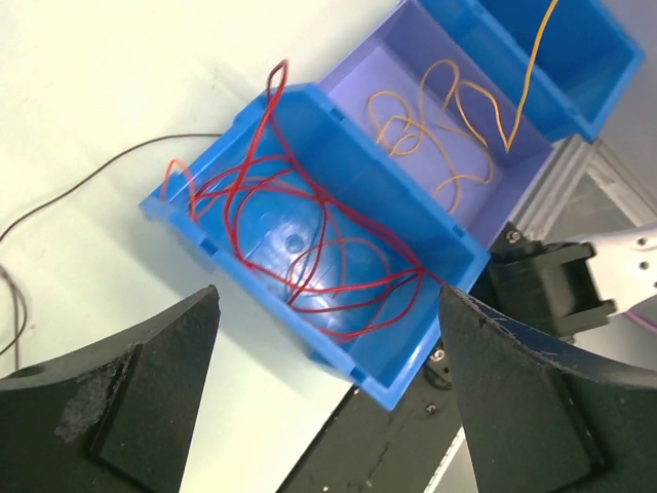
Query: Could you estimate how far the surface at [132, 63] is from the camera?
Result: around 37.9cm
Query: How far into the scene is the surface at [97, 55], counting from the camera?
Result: around 37.0cm
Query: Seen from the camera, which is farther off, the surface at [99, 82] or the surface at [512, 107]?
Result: the surface at [512, 107]
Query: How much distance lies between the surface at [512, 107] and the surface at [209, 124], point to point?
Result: around 31.4cm
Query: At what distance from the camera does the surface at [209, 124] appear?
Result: around 39.3cm
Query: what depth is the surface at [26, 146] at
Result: around 34.0cm
